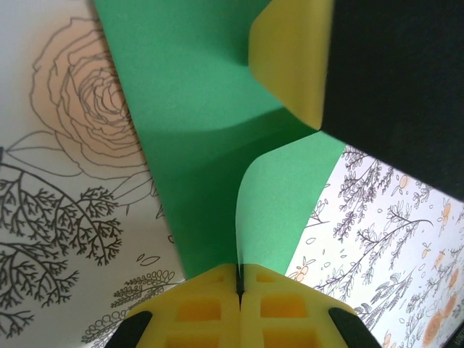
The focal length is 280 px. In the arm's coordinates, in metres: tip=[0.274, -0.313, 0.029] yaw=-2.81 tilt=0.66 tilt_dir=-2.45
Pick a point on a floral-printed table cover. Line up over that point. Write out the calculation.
Floral-printed table cover: at (88, 248)
Spot straight below the gripper: (219, 262)
Error right in the image ≈ -0.042 m
Error up in the image ≈ 0.017 m
Image right, in the arm's axes = (cos(yaw), sin(yaw)) = (cos(-2.81), sin(-2.81)) = (-0.946, -0.326)
Image up, in the arm's axes = (-sin(yaw), cos(yaw)) = (0.326, -0.946)
Move = error right × image right + error up × image up = -0.042 × (-0.946, -0.326) + 0.017 × (0.326, -0.946) = (0.045, -0.002) m
Target = tip + move = (0.274, -0.313) + (0.045, -0.002) = (0.319, -0.315) m
Distance to move = √(0.045² + (-0.002)²) = 0.045 m
Already lined up (within 0.02 m)? 0.045 ≥ 0.02, so no
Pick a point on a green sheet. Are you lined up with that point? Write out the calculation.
Green sheet: at (206, 119)
Spot straight below the gripper: (219, 262)
Error right in the image ≈ -0.005 m
Error up in the image ≈ 0.051 m
Image right, in the arm's axes = (cos(yaw), sin(yaw)) = (cos(-2.81), sin(-2.81)) = (-0.946, -0.326)
Image up, in the arm's axes = (-sin(yaw), cos(yaw)) = (0.326, -0.946)
Move = error right × image right + error up × image up = -0.005 × (-0.946, -0.326) + 0.051 × (0.326, -0.946) = (0.021, -0.047) m
Target = tip + move = (0.274, -0.313) + (0.021, -0.047) = (0.295, -0.360) m
Distance to move = √(0.021² + (-0.047)²) = 0.051 m
Lined up (within 0.02 m)? 0.051 ≥ 0.02, so no
